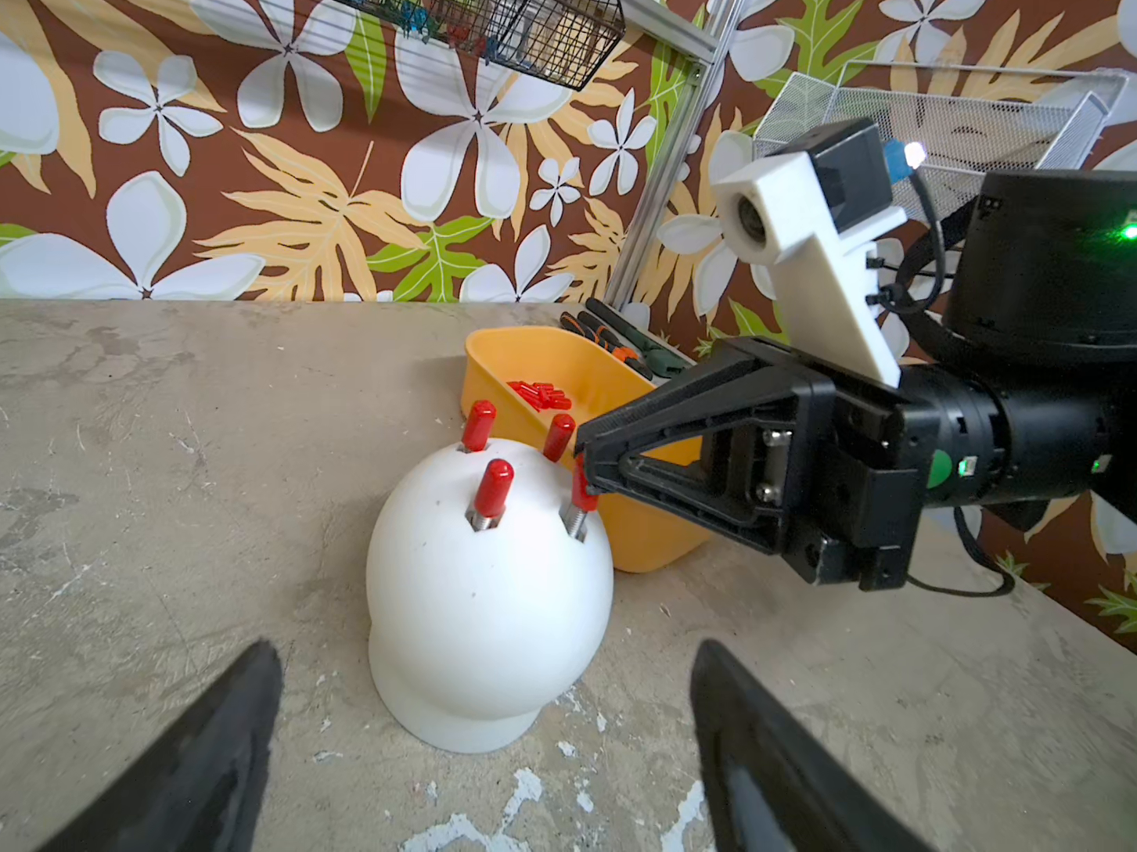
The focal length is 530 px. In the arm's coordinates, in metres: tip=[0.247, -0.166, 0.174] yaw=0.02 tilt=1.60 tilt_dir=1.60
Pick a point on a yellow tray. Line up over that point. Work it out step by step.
Yellow tray: at (535, 354)
Where the gripper would land: below the image
Offset right in the image ≈ 0.075 m
Offset up in the image ≈ 0.425 m
Image right, in the arm's axes = (cos(yaw), sin(yaw)) = (cos(0.02), sin(0.02)) = (1.000, 0.020)
Image up, in the arm's axes = (-sin(yaw), cos(yaw)) = (-0.020, 1.000)
Move = offset right × image right + offset up × image up = 0.075 × (1.000, 0.020) + 0.425 × (-0.020, 1.000) = (0.067, 0.426) m
New position = tip + move = (0.247, -0.166) + (0.067, 0.426) = (0.314, 0.260) m
Length of the move = √(0.067² + 0.426²) = 0.431 m
Lined up before the move (within 0.02 m)? 0.431 ≥ 0.02, so no
